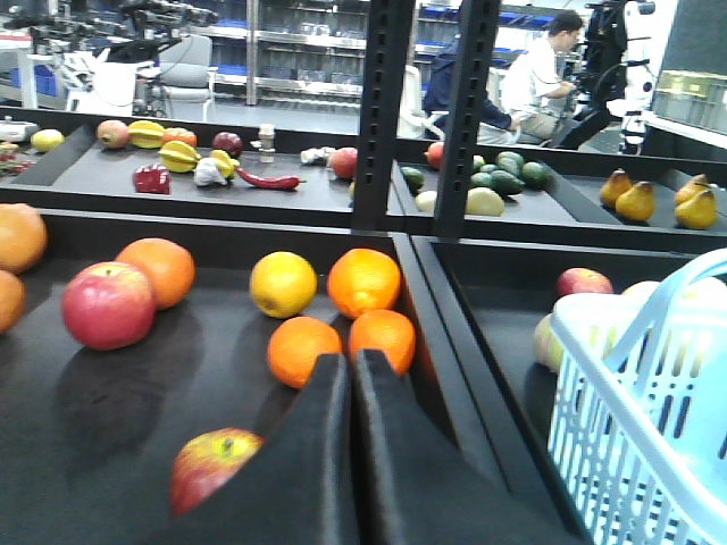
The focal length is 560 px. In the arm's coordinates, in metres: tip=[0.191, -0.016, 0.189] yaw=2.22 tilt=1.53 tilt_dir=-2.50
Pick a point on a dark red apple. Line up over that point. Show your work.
Dark red apple: at (214, 468)
Where the gripper would land: below the picture
Gap right in the picture ≈ -0.063 m
Gap up in the picture ≈ 0.182 m
Picture right, in the arm's axes = (cos(yaw), sin(yaw)) = (cos(2.22), sin(2.22)) = (-0.605, 0.797)
Picture up, in the arm's axes = (-sin(yaw), cos(yaw)) = (-0.797, -0.605)
Move = gap right × picture right + gap up × picture up = -0.063 × (-0.605, 0.797) + 0.182 × (-0.797, -0.605) = (-0.107, -0.160) m
Goal = tip + move = (0.191, -0.016) + (-0.107, -0.160) = (0.084, -0.176) m
Distance to move = √((-0.107)² + (-0.160)²) = 0.192 m
Lined up already (within 0.02 m)? 0.192 ≥ 0.02, so no
